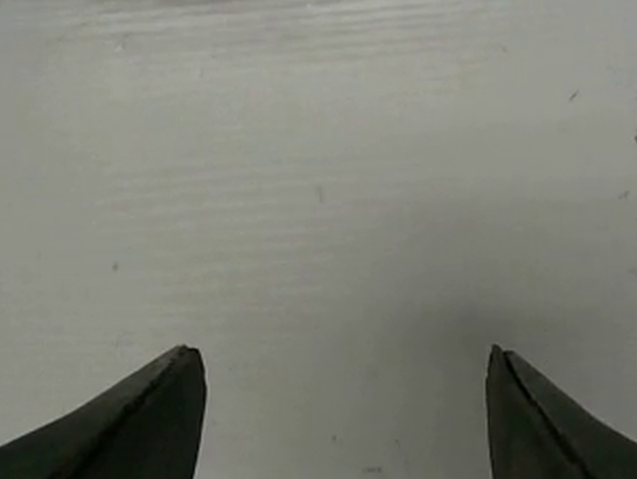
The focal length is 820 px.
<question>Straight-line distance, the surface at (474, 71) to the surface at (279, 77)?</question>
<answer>approx. 6.3cm</answer>
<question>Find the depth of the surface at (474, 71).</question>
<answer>approx. 26.3cm</answer>
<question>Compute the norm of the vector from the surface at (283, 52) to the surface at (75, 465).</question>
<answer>approx. 19.7cm</answer>
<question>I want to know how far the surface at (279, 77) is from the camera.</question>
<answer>approx. 26.9cm</answer>
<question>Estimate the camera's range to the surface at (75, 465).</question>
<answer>approx. 9.1cm</answer>
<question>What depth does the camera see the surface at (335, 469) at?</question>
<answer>approx. 29.6cm</answer>
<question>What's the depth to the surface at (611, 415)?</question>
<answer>approx. 28.2cm</answer>
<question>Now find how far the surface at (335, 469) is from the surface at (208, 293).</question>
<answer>approx. 8.0cm</answer>
